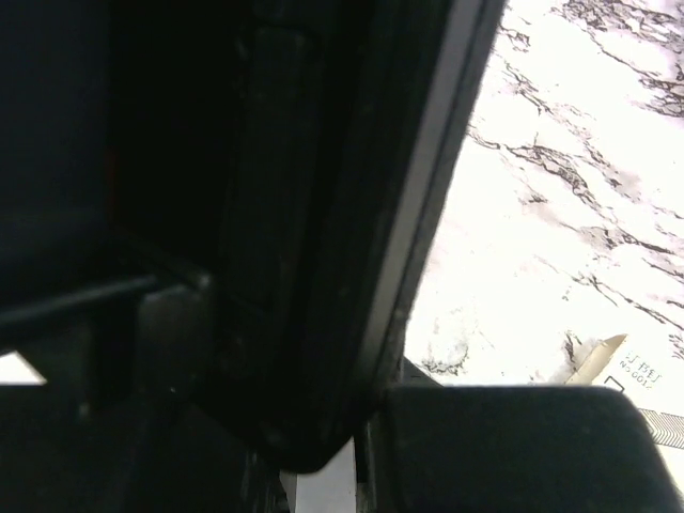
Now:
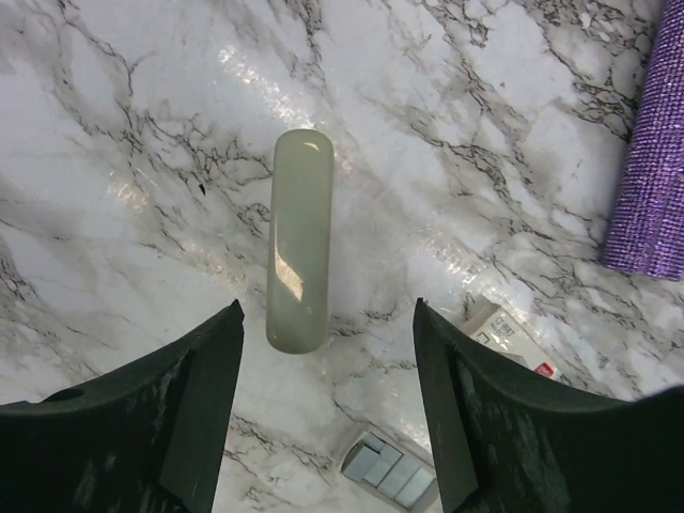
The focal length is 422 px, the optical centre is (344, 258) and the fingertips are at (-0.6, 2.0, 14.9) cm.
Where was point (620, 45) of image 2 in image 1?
[680, 43]
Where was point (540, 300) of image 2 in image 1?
[677, 338]
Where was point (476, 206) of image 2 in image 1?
[555, 214]
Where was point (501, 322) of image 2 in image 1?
[636, 359]
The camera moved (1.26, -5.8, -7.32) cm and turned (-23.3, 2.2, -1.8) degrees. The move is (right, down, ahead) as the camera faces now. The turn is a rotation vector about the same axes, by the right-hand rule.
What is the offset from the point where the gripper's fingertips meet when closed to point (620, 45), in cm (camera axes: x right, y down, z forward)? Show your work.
Same point in image 1: (680, 43)
Lens distortion: small
Without the rotation = (680, 43) rotated by (23.3, -2.2, 1.8) degrees = (784, -217)
Disparity in y = -217 - 45 = -262 px
Pixels from centre = -217 - 258 = -475 px
Depth = (focal length * move down - pixels from centre * move ahead) / disparity = (422 * (-5.8) - (-475) * (-7.32)) / (-262) = (-2447.6 - 3477) / (-262) = -5924.6 / (-262) = 22.6 cm
Right of the camera ~ 15.0 cm
Down from the camera ~ -11.6 cm
From the fingertips = (right, down, depth) - fingertips = (15.0, -11.6, 22.6) - (-0.6, 2.0, 14.9) = (15.6, -13.6, 7.7) cm
Is that point where the fingertips would close? no
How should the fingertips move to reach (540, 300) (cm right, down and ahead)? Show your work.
Same point in image 1: (677, 338)
Lens distortion: small
Without the rotation = (677, 338) rotated by (23.3, -2.2, 1.8) degrees = (652, 174)
Disparity in y = 174 - 300 = -126 px
Pixels from centre = 174 - 258 = -84 px
Depth = (focal length * move down - pixels from centre * move ahead) / disparity = (422 * (-5.8) - (-84) * (-7.32)) / (-126) = (-2447.6 - 614.88) / (-126) = -3062.48 / (-126) = 24.3 cm
Right of the camera = (x - centre x) * depth / focal length = (540 - 344) * 24.3 / 422 = 11.3 cm
Down from the camera = (y - centre y) * depth / focal length = (300 - 258) * 24.3 / 422 = 2.4 cm
From the fingertips = (right, down, depth) - fingertips = (11.3, 2.4, 24.3) - (-0.6, 2.0, 14.9) = (11.9, 0.4, 9.4) cm
Is that point where the fingertips would close? no
